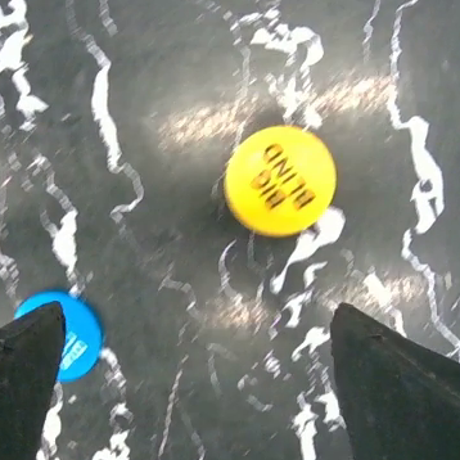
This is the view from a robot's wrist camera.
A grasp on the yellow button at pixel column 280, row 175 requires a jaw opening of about 51 millimeters.
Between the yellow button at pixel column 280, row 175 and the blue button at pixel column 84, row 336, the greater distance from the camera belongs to the blue button.
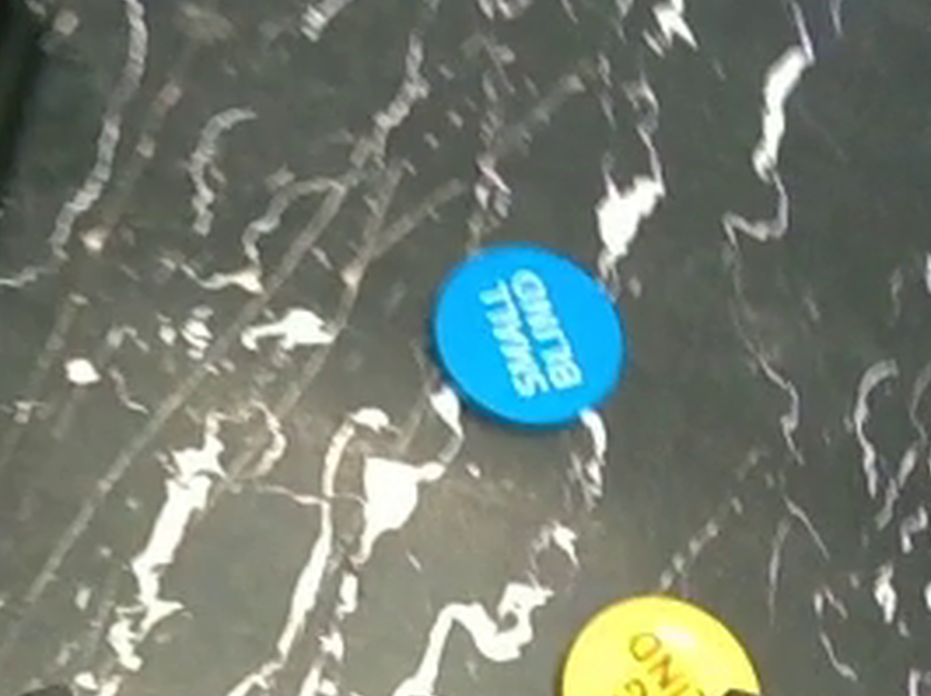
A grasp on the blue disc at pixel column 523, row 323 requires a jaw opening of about 49 millimeters.
